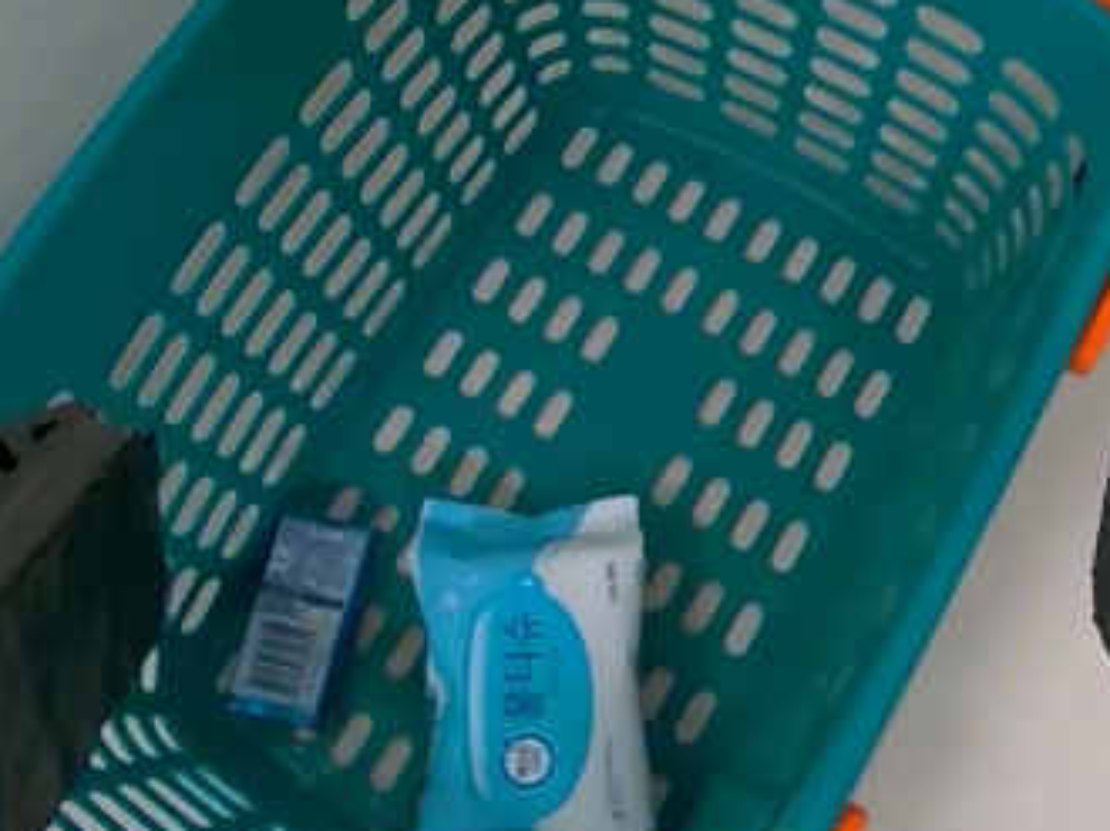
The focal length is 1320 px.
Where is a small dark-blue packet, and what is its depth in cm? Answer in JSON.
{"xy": [301, 624], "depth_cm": 49.0}
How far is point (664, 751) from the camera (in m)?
0.499
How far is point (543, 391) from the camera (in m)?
0.544
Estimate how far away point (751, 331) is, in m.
0.555
